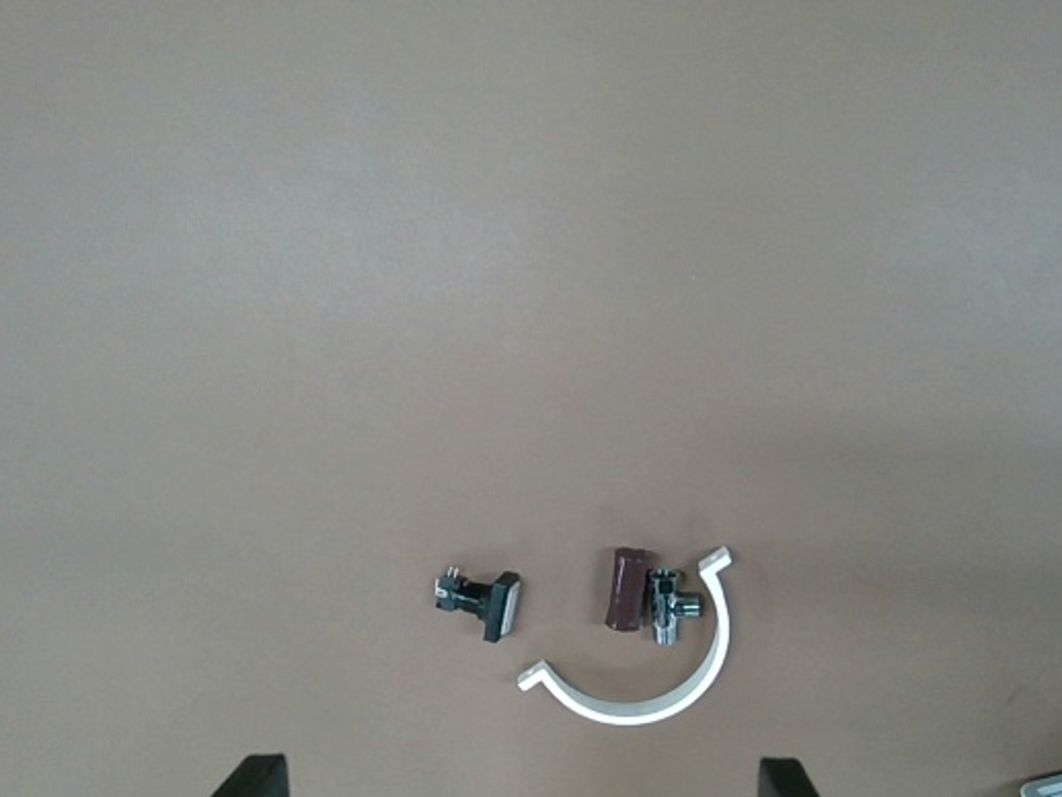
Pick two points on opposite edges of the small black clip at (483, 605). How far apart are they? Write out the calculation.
Physical span ≈ 6.4 cm
Opposite edges: (437, 602), (515, 608)
Span in pixels = √((515 − 437)² + (608 − 602)²) = 78 px
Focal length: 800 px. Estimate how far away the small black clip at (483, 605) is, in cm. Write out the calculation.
Distance = focal length × physical span ÷ span in pixels = 800 × 6.4 ÷ 78 = 65.6 cm
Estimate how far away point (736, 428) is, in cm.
61.0
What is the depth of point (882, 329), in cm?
58.9
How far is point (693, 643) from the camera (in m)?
0.65
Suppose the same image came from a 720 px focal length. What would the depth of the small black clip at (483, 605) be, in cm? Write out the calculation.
Distance = focal length × physical span ÷ span in pixels = 720 × 6.4 ÷ 78 = 59.1 cm
